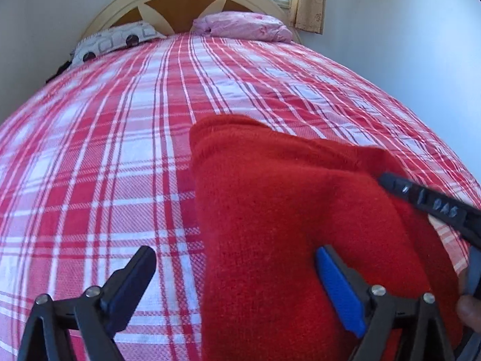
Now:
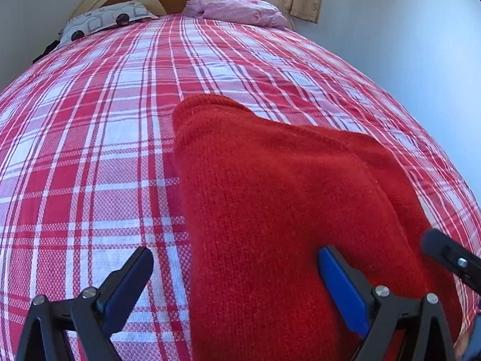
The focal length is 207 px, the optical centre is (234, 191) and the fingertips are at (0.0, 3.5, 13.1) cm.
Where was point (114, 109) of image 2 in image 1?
[129, 130]
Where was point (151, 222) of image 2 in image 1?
[166, 234]
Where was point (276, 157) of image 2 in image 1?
[288, 167]
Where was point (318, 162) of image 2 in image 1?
[328, 171]
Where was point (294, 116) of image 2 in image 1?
[301, 129]
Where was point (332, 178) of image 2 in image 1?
[341, 185]
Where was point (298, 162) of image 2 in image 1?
[309, 171]
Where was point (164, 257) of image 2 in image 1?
[178, 265]
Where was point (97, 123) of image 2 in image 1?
[113, 143]
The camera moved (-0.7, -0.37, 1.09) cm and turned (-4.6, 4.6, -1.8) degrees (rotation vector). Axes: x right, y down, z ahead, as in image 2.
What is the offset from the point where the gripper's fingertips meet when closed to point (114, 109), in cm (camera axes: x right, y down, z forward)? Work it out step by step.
Same point in image 1: (129, 130)
Lens distortion: too large to triangulate
Estimated depth ≈ 24.3 cm
Right of the camera ≈ -16.9 cm
Down from the camera ≈ -11.5 cm
From the fingertips = (right, down, depth) - fingertips = (-16.9, -11.5, 24.3) - (0.0, 3.5, 13.1) = (-16.9, -15.0, 11.2) cm
Would the fingertips close on that exact spot? no
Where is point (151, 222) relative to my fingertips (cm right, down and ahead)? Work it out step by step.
Same point in image 1: (166, 234)
Lens distortion: small
Corrected for the turn = (166, 234) rotated by (4.6, -4.6, 1.8) degrees = (147, 215)
Parallax in y = 215 - 222 = -7 px, too small to triangulate
Estimated depth ≈ 15.4 cm
Right of the camera ≈ -6.5 cm
Down from the camera ≈ 2.5 cm
From the fingertips = (right, down, depth) - fingertips = (-6.5, 2.5, 15.4) - (0.0, 3.5, 13.1) = (-6.5, -1.0, 2.3) cm
Would the fingertips close on that exact spot? no
